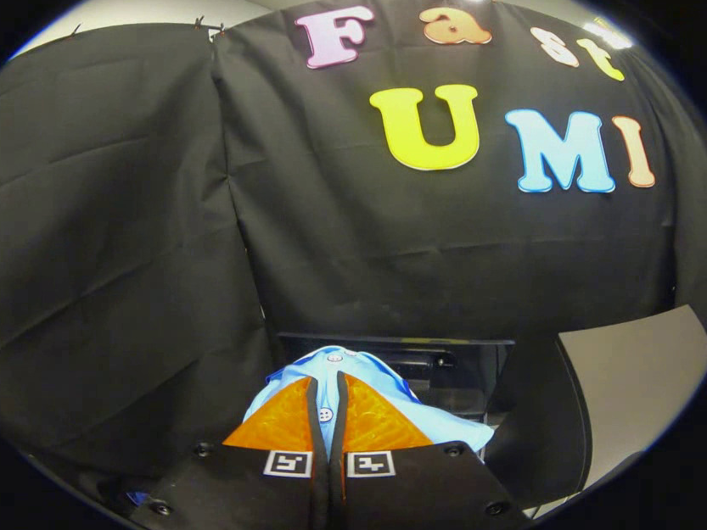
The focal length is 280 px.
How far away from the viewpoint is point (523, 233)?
75.5 centimetres

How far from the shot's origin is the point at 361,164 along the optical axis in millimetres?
783

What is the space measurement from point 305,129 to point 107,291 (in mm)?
751

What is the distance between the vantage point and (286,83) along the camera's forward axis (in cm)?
66.7

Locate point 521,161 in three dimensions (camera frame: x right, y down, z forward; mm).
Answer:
(518, -359, 679)

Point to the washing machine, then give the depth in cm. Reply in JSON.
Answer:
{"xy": [454, 365], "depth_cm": 36.8}

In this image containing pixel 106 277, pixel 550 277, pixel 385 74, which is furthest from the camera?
pixel 550 277

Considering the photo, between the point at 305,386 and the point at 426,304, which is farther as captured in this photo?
the point at 426,304

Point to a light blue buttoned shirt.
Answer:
(369, 378)

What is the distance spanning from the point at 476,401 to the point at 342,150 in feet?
2.617

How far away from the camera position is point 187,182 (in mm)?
632

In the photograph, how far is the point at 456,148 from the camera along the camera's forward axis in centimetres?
72.7

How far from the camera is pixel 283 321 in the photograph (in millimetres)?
904

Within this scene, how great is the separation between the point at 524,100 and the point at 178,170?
1048mm

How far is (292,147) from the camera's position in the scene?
0.744 m

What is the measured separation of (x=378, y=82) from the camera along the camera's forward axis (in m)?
0.673

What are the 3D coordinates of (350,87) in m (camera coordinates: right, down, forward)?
(0.004, -0.623, 0.687)

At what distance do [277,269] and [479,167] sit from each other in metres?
0.721

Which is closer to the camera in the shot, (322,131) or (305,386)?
(305,386)
